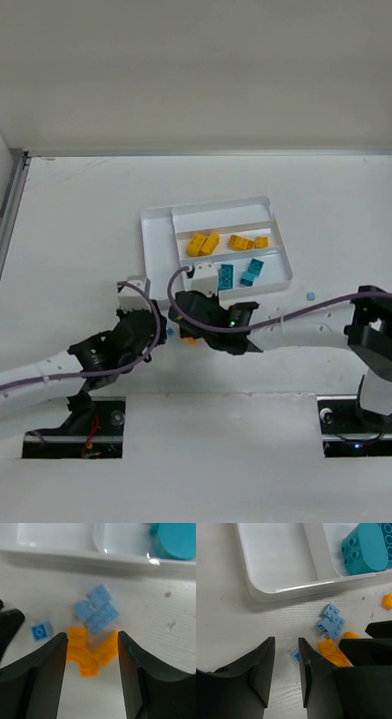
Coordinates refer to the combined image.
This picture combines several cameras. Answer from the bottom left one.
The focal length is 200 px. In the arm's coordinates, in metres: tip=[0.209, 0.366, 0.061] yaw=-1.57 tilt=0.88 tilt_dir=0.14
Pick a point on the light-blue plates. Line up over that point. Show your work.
Light-blue plates: at (98, 611)
Where the gripper would land: (99, 631)
Gap right in the image ≈ 0.000 m
Gap up in the image ≈ 0.018 m
Image right, in the arm's axes = (cos(yaw), sin(yaw)) = (cos(-1.57), sin(-1.57)) = (0.001, -1.000)
Image up, in the arm's axes = (-sin(yaw), cos(yaw)) = (1.000, 0.001)
Move = gap right × image right + gap up × image up = 0.000 × (0.001, -1.000) + 0.018 × (1.000, 0.001) = (0.018, 0.000) m
Target = tip + move = (0.209, 0.366) + (0.018, 0.000) = (0.227, 0.366) m
Distance to move = √(0.018² + 0.000²) = 0.018 m
Lined up to begin with (within 0.02 m)? 0.018 < 0.02, so yes
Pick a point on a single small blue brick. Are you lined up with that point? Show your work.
Single small blue brick: at (40, 631)
Where the gripper would land: (99, 631)
Gap right in the image ≈ -0.054 m
Gap up in the image ≈ 0.000 m
Image right, in the arm's axes = (cos(yaw), sin(yaw)) = (cos(-1.57), sin(-1.57)) = (0.001, -1.000)
Image up, in the arm's axes = (-sin(yaw), cos(yaw)) = (1.000, 0.001)
Move = gap right × image right + gap up × image up = -0.054 × (0.001, -1.000) + 0.000 × (1.000, 0.001) = (0.000, 0.054) m
Target = tip + move = (0.209, 0.366) + (0.000, 0.054) = (0.209, 0.420) m
Distance to move = √(0.000² + 0.054²) = 0.054 m
Lined up (within 0.02 m)? 0.054 ≥ 0.02, so no
